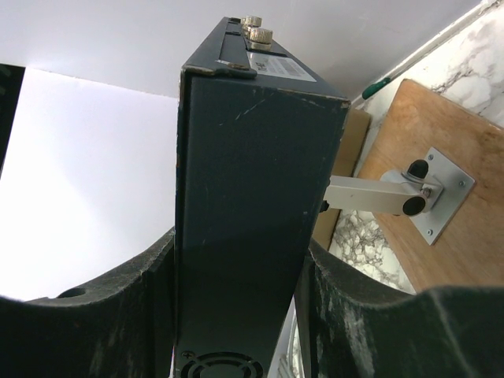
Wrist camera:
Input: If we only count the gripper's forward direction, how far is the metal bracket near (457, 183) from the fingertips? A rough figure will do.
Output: 17cm
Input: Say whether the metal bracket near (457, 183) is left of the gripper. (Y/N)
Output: N
